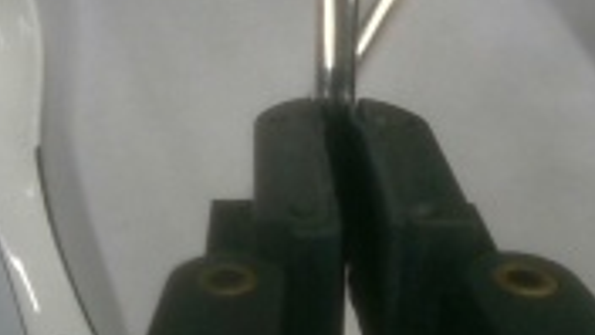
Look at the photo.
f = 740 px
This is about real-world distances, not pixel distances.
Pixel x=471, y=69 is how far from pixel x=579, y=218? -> 47 mm
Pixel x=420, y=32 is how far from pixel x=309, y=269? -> 145 mm
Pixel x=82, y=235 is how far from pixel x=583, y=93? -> 138 mm
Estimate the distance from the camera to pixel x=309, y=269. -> 69 mm
